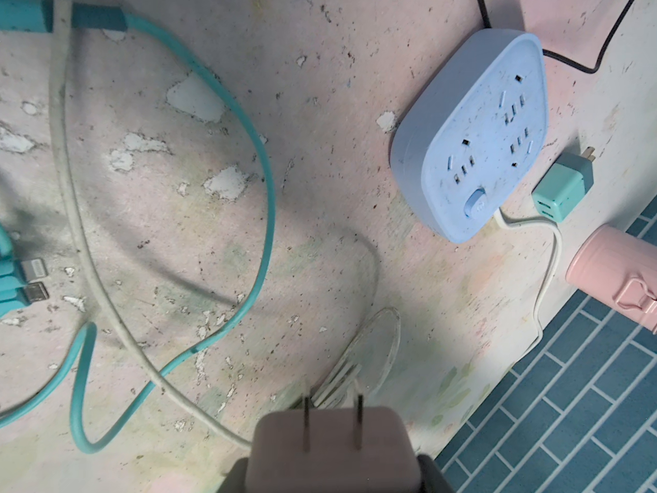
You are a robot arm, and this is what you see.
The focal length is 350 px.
> I wonder if the spot at x=350, y=348 is further away from the camera than the spot at x=533, y=473. Write 1 for yes and 0 for no.
0
> How far does the spot at x=438, y=255 sit from the spot at x=350, y=348? A rough figure will do.
Best guess: 4 inches.
> Depth estimate for the spot at x=57, y=423, please. A rough figure will do.
7 inches or so.
> How far is the spot at x=438, y=255 from where the picture was taken? A rough figure will do.
Approximately 11 inches.
> Could you estimate how far the spot at x=137, y=188 is from the camera? A rough figure will do.
Somewhere near 6 inches.
> How far back from the lens is the spot at x=163, y=82? A rough figure will do.
I'd say 5 inches.
> Quick one: depth of the spot at x=360, y=157? A rough figure will do.
It's 8 inches away.
> Please compute the straight-line distance between the spot at x=360, y=157 and the spot at x=137, y=188. A rough figure will do.
I get 4 inches.
